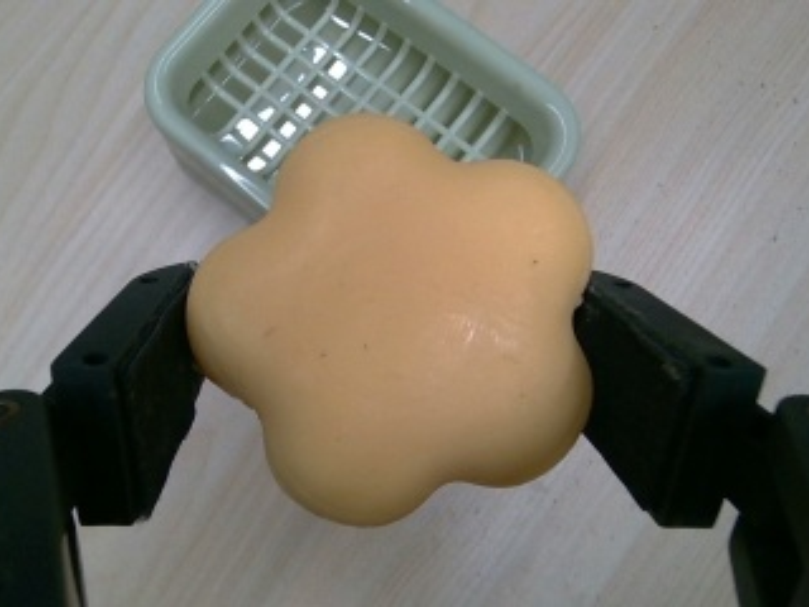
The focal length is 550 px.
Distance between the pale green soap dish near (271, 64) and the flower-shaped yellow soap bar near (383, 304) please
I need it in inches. roughly 5.4 in
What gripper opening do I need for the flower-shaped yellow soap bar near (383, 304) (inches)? roughly 2.3 in
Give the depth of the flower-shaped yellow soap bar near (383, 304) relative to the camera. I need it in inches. roughly 3.1 in
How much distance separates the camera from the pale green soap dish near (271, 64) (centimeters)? roughly 18.5 cm
